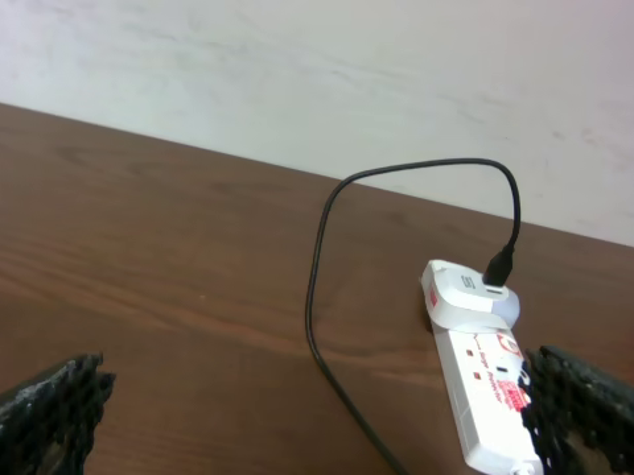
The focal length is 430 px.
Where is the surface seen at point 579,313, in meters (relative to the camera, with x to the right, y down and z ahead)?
(0.276, 0.080, 0.456)

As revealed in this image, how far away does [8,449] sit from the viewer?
0.068m

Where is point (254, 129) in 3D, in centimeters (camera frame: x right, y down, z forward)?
(-8.8, -15.1, 59.7)

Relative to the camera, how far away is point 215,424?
0.263 meters

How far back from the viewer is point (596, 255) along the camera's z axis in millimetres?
585

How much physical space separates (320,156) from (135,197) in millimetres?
259

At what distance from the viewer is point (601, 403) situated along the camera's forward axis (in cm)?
7.1

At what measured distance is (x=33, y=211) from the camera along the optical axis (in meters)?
0.409

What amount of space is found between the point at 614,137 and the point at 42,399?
2.222 ft

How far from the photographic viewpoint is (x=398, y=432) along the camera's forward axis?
285mm

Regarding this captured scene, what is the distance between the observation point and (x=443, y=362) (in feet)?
1.129

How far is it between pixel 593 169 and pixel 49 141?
725 millimetres

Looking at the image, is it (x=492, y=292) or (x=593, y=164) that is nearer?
(x=492, y=292)

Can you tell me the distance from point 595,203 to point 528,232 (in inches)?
4.26

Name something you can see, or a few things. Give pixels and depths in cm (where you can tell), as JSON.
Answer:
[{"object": "black cable", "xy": [311, 290]}, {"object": "socket", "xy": [488, 395], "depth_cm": 29.9}]

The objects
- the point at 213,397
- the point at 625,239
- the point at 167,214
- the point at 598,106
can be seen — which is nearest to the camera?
the point at 213,397

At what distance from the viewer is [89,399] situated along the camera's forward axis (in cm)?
9.2

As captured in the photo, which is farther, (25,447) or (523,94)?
(523,94)
